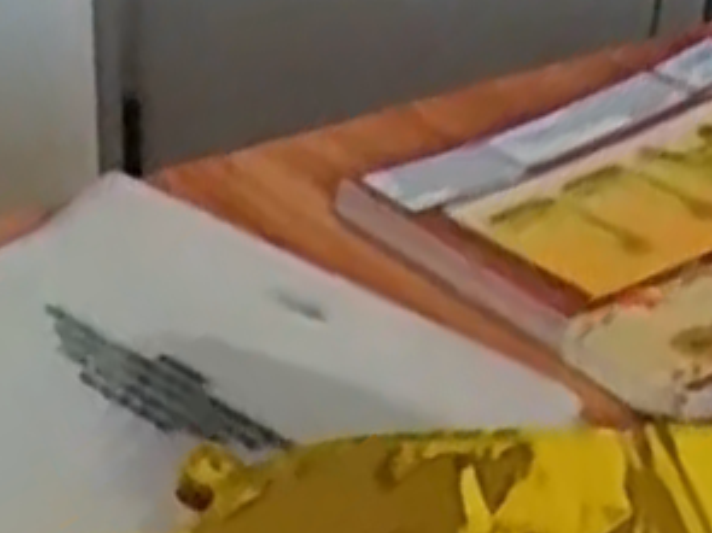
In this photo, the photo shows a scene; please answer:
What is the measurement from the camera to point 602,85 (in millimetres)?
708

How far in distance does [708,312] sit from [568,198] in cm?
8.4

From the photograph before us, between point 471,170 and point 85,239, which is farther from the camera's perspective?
point 471,170

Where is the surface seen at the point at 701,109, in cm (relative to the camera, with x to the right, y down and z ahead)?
(13.0, -5.9, 68.5)

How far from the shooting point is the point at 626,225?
0.609 m

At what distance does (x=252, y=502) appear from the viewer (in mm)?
462

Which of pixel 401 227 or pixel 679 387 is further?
pixel 401 227

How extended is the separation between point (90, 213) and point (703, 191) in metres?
0.217

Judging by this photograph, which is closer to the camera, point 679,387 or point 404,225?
point 679,387

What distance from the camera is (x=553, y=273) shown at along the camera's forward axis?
0.582 m

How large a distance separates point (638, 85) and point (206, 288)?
219 millimetres

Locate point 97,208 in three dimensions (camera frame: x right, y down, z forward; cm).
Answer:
(-8.9, -2.0, 59.0)

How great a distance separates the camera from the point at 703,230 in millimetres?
610

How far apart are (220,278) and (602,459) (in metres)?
0.144

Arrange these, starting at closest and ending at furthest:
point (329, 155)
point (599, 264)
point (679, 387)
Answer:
point (679, 387) < point (599, 264) < point (329, 155)

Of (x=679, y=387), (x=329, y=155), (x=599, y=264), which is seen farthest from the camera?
(x=329, y=155)

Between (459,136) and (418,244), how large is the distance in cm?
8.4

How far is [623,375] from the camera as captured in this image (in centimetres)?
52.9

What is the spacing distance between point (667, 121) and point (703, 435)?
0.197 meters

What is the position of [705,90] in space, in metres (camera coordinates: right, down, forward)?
(0.134, -0.068, 0.697)

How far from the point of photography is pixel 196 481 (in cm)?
46.5

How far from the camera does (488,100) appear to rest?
700mm

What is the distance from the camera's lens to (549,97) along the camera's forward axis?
2.291ft
